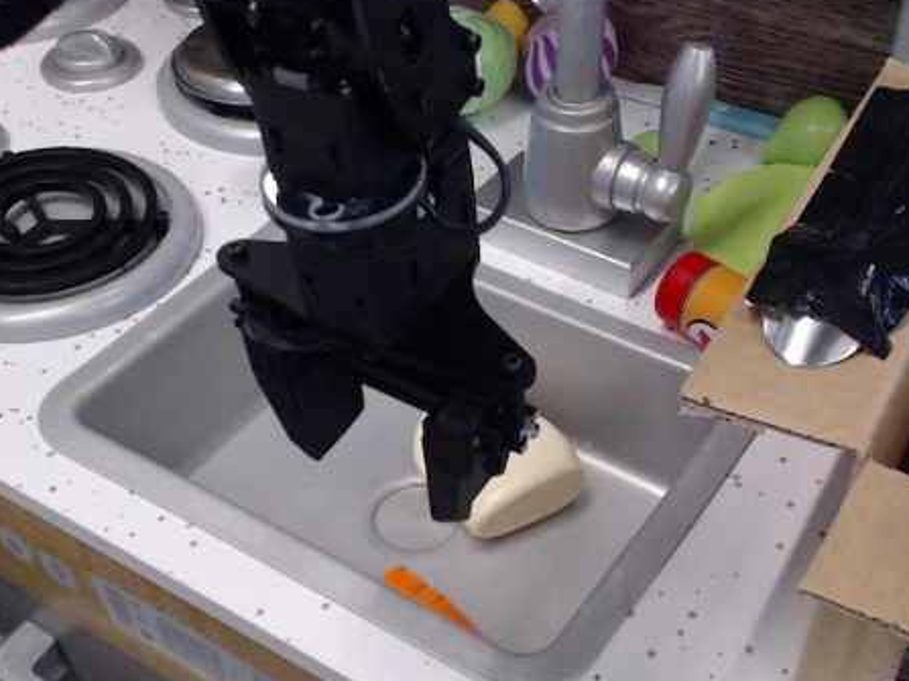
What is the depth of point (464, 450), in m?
0.329
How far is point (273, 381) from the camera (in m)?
0.357
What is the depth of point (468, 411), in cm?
32.5
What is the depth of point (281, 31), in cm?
27.6
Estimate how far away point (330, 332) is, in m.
0.325
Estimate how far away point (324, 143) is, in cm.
27.5
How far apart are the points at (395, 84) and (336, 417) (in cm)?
14.7
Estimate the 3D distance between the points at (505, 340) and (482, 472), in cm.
5.8
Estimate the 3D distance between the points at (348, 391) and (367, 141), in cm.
12.6
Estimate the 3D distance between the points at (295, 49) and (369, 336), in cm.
7.7
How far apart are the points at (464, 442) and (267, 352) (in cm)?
6.6
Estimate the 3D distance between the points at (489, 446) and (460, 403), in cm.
1.8
